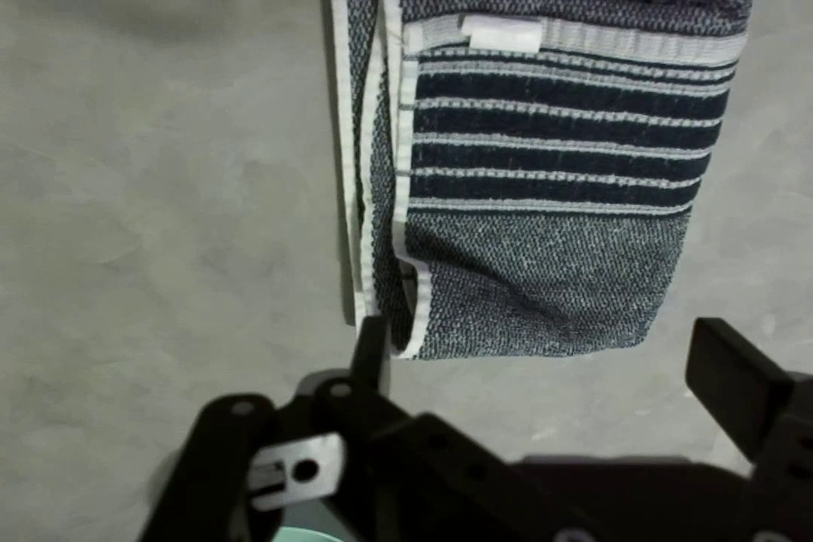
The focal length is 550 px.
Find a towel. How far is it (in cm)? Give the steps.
Pixel: (531, 108)
Opposite edges: (345, 179), (700, 179)
Apparent size = 700 - 345 = 355 px
Actual size ≈ 20.8 cm
Distance from the camera = focal length × actual size / apparent size = 550 × 20.8 / 355 = 32.2 cm
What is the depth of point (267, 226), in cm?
35.0
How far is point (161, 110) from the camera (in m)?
0.308
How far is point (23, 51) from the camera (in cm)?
28.6
